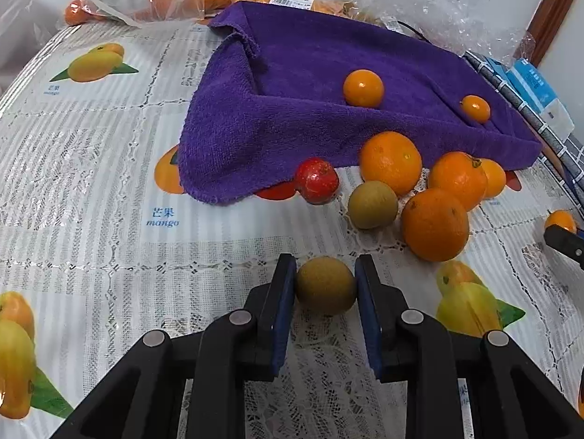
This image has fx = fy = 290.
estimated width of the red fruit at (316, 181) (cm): 2.4
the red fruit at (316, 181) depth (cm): 14.8
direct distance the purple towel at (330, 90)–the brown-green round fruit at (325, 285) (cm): 17.6
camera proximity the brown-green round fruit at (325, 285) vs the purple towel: brown-green round fruit
